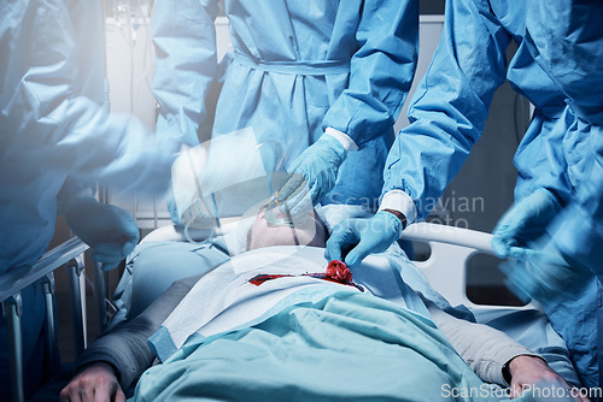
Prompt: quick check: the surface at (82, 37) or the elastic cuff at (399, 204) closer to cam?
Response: the surface at (82, 37)

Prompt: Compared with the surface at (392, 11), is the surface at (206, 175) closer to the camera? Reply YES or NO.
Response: YES

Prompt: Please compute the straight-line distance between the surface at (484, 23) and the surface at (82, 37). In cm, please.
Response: 86 cm

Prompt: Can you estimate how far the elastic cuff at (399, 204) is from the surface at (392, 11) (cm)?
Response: 53 cm

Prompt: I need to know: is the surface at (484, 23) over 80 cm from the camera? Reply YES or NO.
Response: YES

